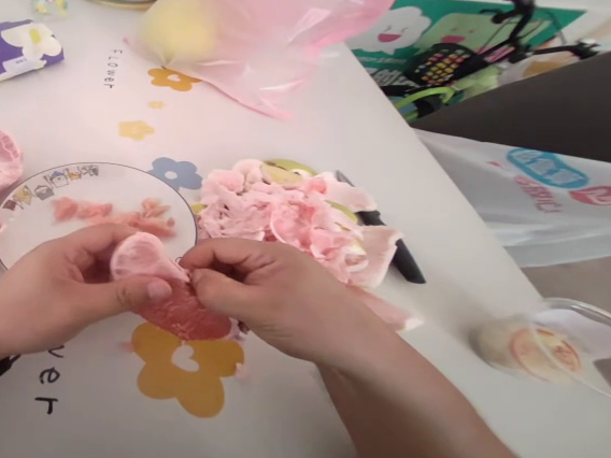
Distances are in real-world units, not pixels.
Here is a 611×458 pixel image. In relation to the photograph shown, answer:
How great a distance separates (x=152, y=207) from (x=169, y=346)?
0.175 m

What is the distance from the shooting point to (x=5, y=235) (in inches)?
9.19

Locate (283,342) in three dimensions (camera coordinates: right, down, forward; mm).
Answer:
(-13, 81, 217)

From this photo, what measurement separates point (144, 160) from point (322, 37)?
0.977ft

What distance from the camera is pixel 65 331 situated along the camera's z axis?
16.3 cm

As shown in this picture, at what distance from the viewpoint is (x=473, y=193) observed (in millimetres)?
829

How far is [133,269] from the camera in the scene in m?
0.199

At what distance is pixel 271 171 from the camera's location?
0.439m

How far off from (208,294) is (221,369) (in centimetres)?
15.8

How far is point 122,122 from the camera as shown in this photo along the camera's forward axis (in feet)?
1.365

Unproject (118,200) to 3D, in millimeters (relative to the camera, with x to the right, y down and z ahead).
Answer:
(-180, -35, 334)

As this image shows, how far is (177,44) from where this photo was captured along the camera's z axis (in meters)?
0.464

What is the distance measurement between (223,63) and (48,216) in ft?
1.235

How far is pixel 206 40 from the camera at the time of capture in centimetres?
43.1

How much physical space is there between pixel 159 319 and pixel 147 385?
0.115 meters

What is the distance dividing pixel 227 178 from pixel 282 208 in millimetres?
77

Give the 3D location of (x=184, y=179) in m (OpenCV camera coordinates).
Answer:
(-0.128, -0.076, 0.410)

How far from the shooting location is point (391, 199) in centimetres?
53.0
